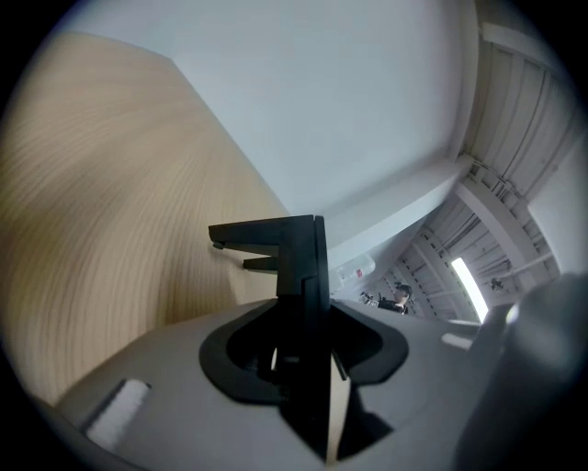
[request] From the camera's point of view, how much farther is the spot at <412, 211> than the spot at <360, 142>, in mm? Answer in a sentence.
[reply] Along the optical axis, the spot at <412, 211> is offset behind the spot at <360, 142> by 364 millimeters.
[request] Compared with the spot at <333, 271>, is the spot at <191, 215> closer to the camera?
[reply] Yes.
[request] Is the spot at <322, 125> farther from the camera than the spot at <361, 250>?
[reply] No.
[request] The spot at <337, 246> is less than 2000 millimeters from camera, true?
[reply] Yes.
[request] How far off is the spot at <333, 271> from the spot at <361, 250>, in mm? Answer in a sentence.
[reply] Measured point to point, the spot at <361, 250> and the spot at <333, 271> are 506 millimeters apart.
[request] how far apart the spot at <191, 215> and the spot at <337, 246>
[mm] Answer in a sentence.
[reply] Between the spot at <191, 215> and the spot at <337, 246>, the distance is 1002 millimeters.
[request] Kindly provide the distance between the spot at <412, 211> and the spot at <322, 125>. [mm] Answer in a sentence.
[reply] Between the spot at <412, 211> and the spot at <322, 125>, the distance is 1112 millimeters.
